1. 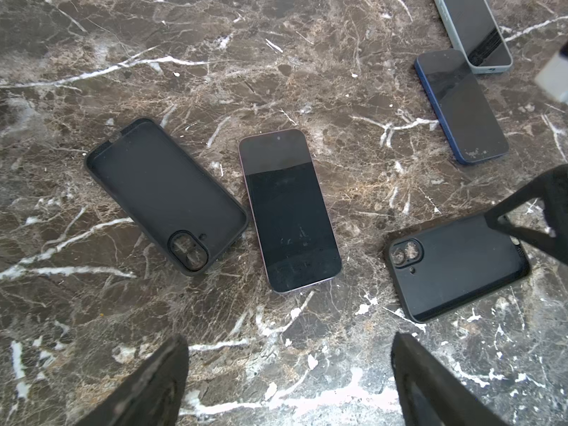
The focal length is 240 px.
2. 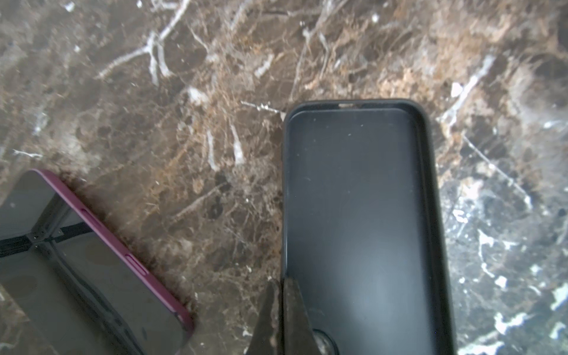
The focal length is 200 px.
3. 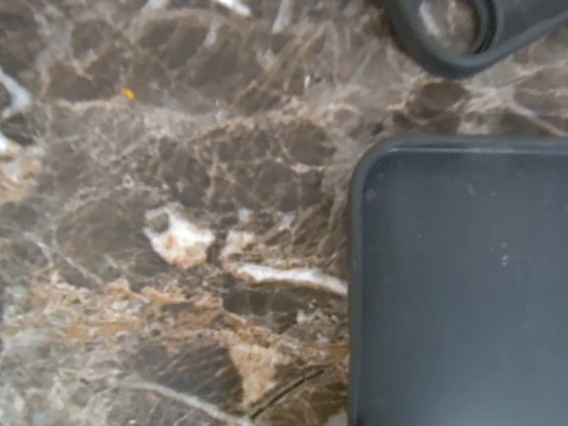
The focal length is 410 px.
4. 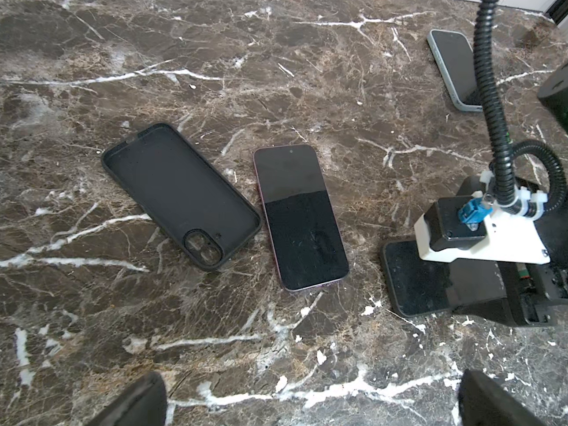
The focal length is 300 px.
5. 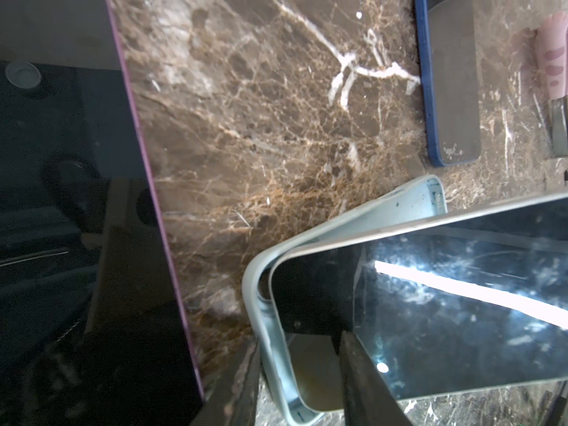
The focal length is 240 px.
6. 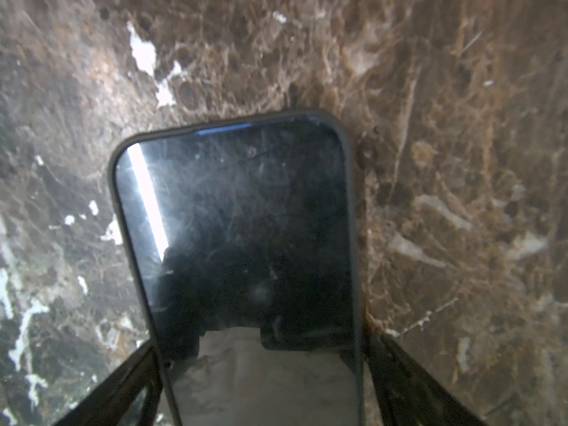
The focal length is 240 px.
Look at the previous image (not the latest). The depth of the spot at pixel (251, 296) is 9 cm.
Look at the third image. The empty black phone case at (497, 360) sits 10 cm from the camera.
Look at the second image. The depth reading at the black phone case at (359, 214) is 11 cm.
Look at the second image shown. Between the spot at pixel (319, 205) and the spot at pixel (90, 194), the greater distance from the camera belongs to the spot at pixel (90, 194).
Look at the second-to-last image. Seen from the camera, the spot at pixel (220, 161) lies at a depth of 10 cm.
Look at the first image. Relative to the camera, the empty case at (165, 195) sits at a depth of 23 cm.
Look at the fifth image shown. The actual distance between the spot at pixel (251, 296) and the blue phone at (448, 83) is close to 19 cm.
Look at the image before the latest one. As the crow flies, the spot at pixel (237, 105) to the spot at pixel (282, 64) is 3 cm.
